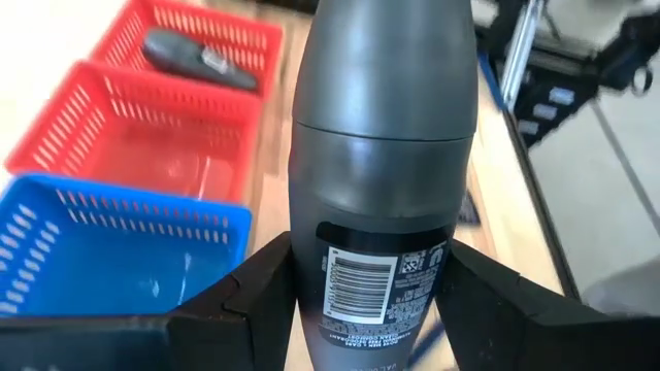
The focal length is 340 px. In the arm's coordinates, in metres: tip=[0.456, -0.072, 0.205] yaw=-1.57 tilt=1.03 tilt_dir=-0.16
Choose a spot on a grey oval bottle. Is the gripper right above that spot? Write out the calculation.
Grey oval bottle: at (382, 144)
Going straight down, the gripper lands at: (363, 246)
Offset right in the picture ~ -0.014 m (measured in the arm's xy plane; from this camera angle, the point appears right of the landing spot)
Offset up in the picture ~ -0.005 m (measured in the arm's xy plane; from this camera angle, the point appears above the landing spot)
Picture right, in the arm's axes = (cos(yaw), sin(yaw)) = (cos(-1.57), sin(-1.57)) = (0.001, -1.000)
Picture up, in the arm's axes = (-sin(yaw), cos(yaw)) = (1.000, 0.001)
Move = offset right * picture right + offset up * picture up = -0.014 * (0.001, -1.000) + (-0.005) * (1.000, 0.001) = (-0.005, 0.014) m
Goal = tip + move = (0.456, -0.072) + (-0.005, 0.014) = (0.451, -0.058) m
Distance to move = sqrt((-0.005)**2 + 0.014**2) = 0.015 m
Lined up (within 0.02 m)? 0.015 < 0.02, so yes
